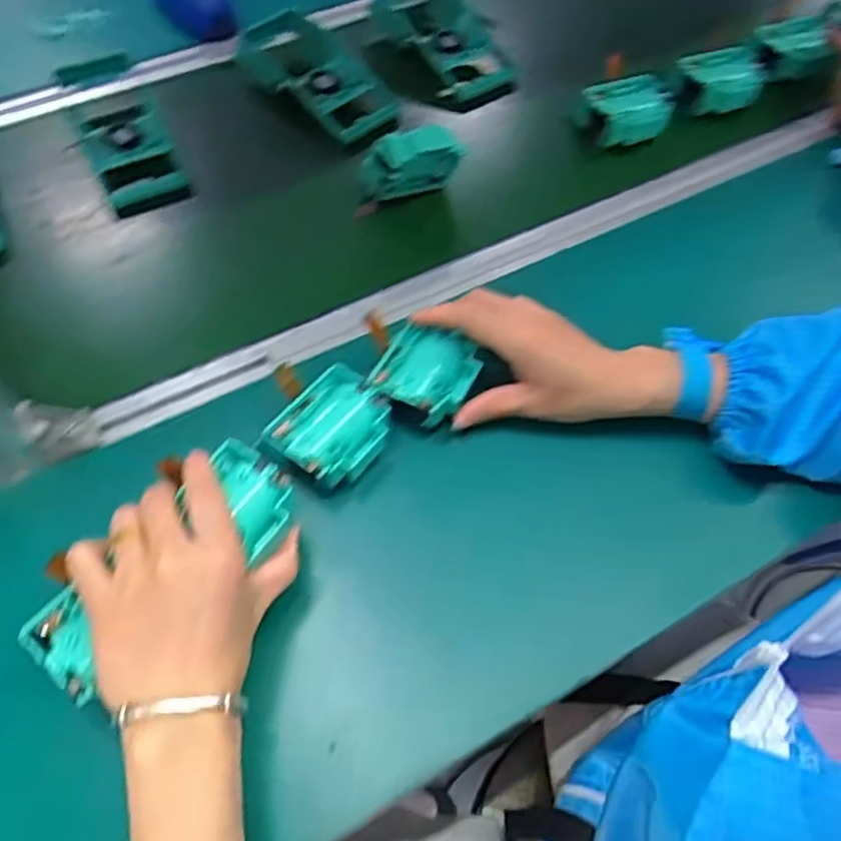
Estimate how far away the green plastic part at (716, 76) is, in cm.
70.8
